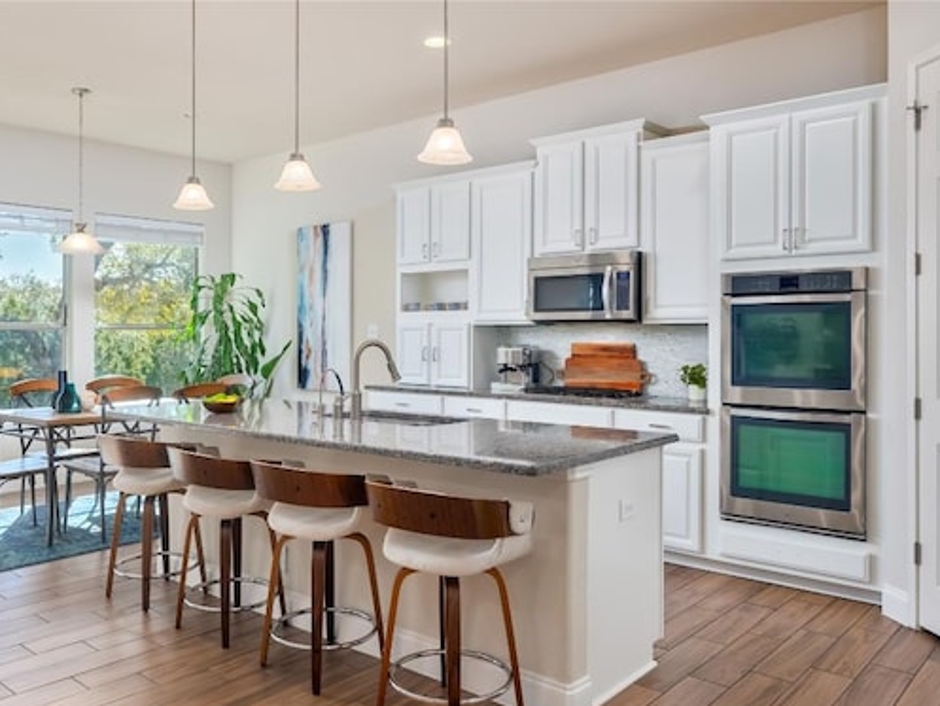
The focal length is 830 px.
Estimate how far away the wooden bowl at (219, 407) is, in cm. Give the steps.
Endpoints: (203, 406), (239, 405)
Real span ≈ 18.3 cm
Span in the image = √((239 - 203)² + (406 - 405)²) = 36 px
Distance = focal length × real span / span in the image = 830 × 18.3 / 36 = 421.9 cm
